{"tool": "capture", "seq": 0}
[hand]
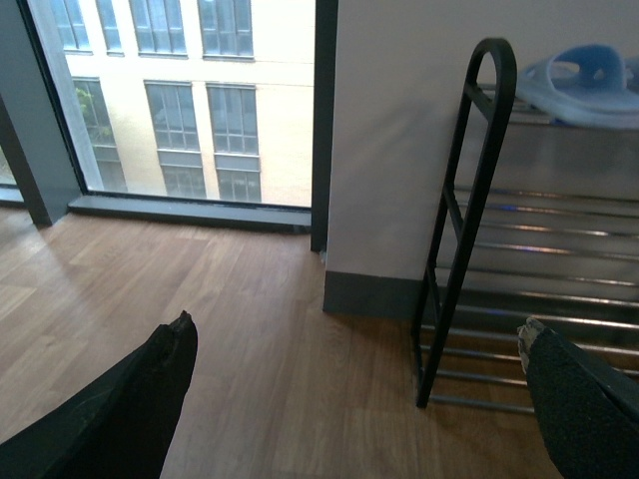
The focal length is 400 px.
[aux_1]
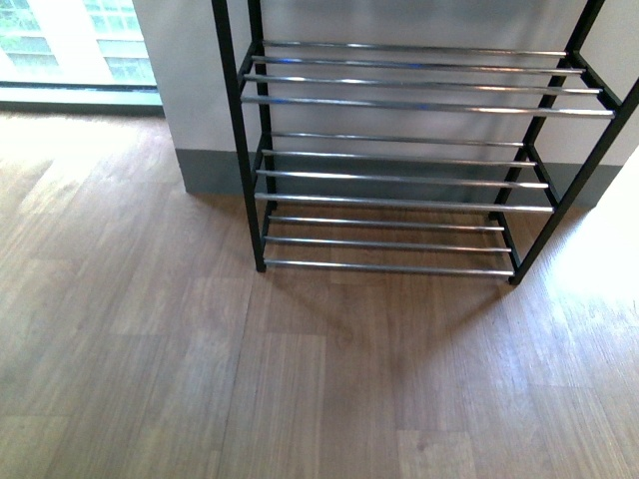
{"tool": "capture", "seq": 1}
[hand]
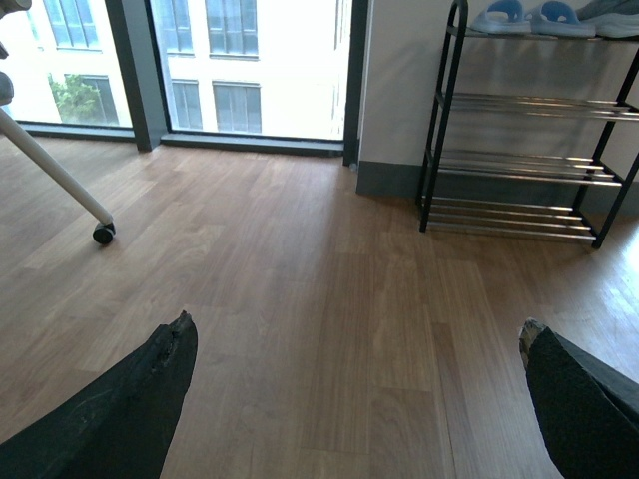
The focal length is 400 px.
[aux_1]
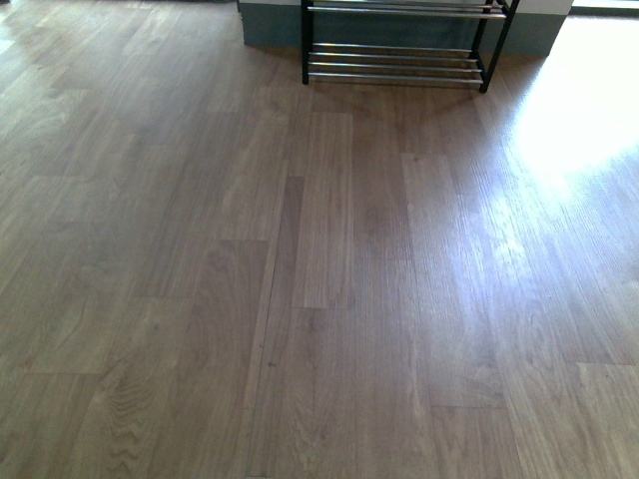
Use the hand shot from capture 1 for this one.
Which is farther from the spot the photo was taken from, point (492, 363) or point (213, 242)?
That's point (213, 242).

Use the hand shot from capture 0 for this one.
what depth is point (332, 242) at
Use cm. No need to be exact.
Its depth is about 77 centimetres.

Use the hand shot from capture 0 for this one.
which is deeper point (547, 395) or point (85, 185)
Point (85, 185) is further.

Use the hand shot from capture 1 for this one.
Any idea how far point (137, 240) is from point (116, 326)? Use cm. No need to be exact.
The distance is about 33 centimetres.

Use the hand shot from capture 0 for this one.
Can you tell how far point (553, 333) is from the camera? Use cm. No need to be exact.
I'd estimate 9 centimetres.

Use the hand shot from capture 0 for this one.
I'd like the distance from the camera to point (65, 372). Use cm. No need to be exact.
Close to 76 centimetres.

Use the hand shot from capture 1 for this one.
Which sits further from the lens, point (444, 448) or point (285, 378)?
The farther one is point (285, 378).

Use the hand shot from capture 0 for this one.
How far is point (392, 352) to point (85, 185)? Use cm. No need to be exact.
113 centimetres

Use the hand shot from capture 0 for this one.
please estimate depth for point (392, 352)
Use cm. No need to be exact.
About 78 centimetres.

